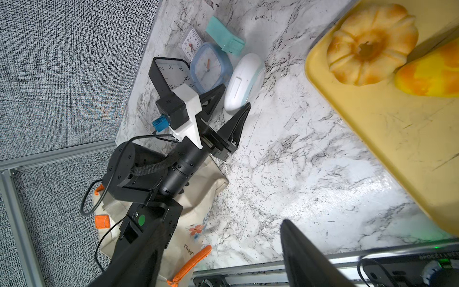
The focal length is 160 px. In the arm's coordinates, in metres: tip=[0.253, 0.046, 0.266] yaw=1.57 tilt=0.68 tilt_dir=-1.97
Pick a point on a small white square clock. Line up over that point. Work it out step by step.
Small white square clock: pixel (192, 42)
Spot straight below the gripper: (308, 142)
Error right in the image ≈ -0.275 m
Error up in the image ≈ 0.201 m
Image right, in the arm's axes = (cos(yaw), sin(yaw)) = (cos(1.57), sin(1.57)) = (0.001, 1.000)
Image up, in the arm's axes = (-sin(yaw), cos(yaw)) = (-1.000, 0.001)
Move = error right × image right + error up × image up = -0.275 × (0.001, 1.000) + 0.201 × (-1.000, 0.001) = (-0.201, -0.275) m
New position = tip + move = (0.253, 0.046) + (-0.201, -0.275) = (0.052, -0.229) m
Distance to move = √((-0.201)² + (-0.275)²) = 0.341 m
Lined up already (within 0.02 m)? 0.341 ≥ 0.02, so no
